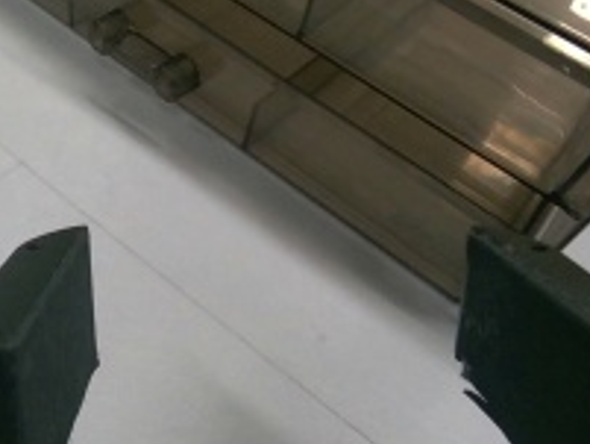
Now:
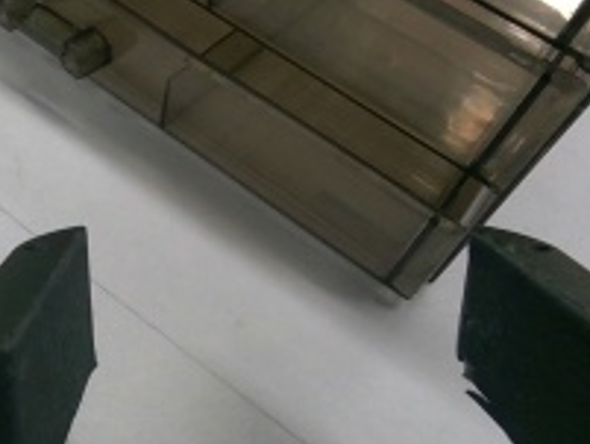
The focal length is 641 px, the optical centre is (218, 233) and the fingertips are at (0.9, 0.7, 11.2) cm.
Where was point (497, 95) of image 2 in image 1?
[583, 126]
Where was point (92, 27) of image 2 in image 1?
[183, 54]
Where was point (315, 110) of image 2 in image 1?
[394, 132]
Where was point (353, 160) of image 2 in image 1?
[433, 180]
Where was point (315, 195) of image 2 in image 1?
[391, 216]
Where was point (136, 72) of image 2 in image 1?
[221, 96]
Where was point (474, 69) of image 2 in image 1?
[560, 101]
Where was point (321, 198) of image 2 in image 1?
[396, 219]
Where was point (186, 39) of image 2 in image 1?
[272, 64]
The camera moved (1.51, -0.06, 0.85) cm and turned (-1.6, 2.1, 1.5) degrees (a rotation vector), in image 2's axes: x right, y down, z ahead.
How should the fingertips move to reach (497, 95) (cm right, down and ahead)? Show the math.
Same point in image 1: (583, 126)
Lens distortion: small
Without the rotation = (583, 126) rotated by (1.6, -2.1, -1.5) degrees = (551, 101)
Disparity in x = 551 - 497 = 54 px
Pixels from centre = 551 - 218 = 333 px
Depth = (focal length * move right - pixels from centre * move ahead) / disparity = (641 * 1.51 - 333 * 0.85) / 54 = (967.91 - 283.05) / 54 = 684.86 / 54 = 12.7 cm
Right of the camera = (x - centre x) * depth / focal length = (497 - 218) * 12.7 / 641 = 5.5 cm
Down from the camera = (y - centre y) * depth / focal length = (95 - 233) * 12.7 / 641 = -2.7 cm
From the fingertips = (right, down, depth) - fingertips = (5.5, -2.7, 12.7) - (0.9, 0.7, 11.2) = (4.6, -3.4, 1.5) cm
Between the fingers? no
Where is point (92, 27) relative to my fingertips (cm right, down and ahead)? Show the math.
Same point in image 1: (183, 54)
Lens distortion: small
Without the rotation = (183, 54) rotated by (1.6, -2.1, -1.5) degrees = (154, 35)
Disparity in x = 154 - 92 = 62 px
Pixels from centre = 154 - 218 = -64 px
Depth = (focal length * move right - pixels from centre * move ahead) / disparity = (641 * 1.51 - (-64) * 0.85) / 62 = (967.91 - (-54.4)) / 62 = 1022.31 / 62 = 16.5 cm
Right of the camera = (x - centre x) * depth / focal length = (92 - 218) * 16.5 / 641 = -3.2 cm
Down from the camera = (y - centre y) * depth / focal length = (27 - 233) * 16.5 / 641 = -5.3 cm
From the fingertips = (right, down, depth) - fingertips = (-3.2, -5.3, 16.5) - (0.9, 0.7, 11.2) = (-4.1, -6.0, 5.3) cm
Between the fingers? no
